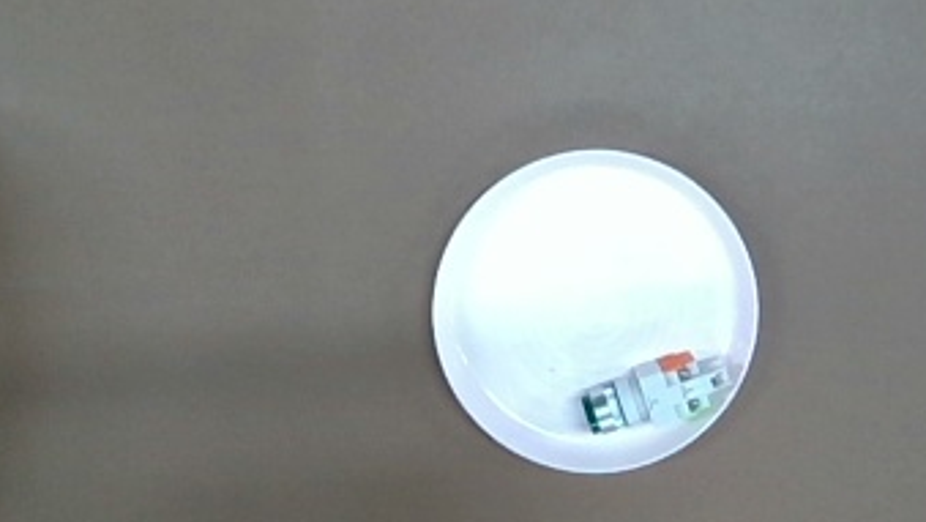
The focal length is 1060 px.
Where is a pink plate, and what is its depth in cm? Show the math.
Pixel: (569, 282)
Edges: (432, 312), (758, 312)
Size in the image = 758 - 432 = 326 px
True size ≈ 18.6 cm
Distance from the camera = focal length · true size / size in the image = 1060 · 18.6 / 326 = 60.5 cm
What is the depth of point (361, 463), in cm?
63.2
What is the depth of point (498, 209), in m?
0.600
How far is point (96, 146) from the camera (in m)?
0.607
